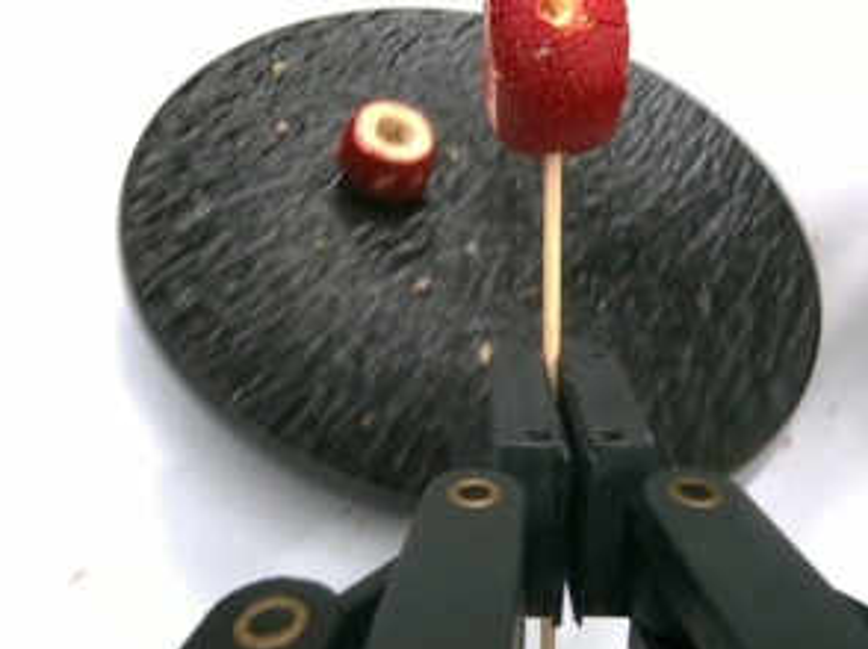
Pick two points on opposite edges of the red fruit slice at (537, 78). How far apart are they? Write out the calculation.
Actual size ≈ 1.9 cm
Edges: (485, 78), (627, 78)
Apparent size = 627 - 485 = 142 px
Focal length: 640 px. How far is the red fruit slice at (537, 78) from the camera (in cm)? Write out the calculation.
Depth = focal length * actual size / apparent size = 640 * 1.9 / 142 = 8.6 cm
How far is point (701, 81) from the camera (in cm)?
30.1
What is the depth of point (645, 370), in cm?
18.2
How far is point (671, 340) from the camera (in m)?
0.189
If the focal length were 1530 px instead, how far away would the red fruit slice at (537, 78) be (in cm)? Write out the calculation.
Depth = focal length * actual size / apparent size = 1530 * 1.9 / 142 = 20.5 cm
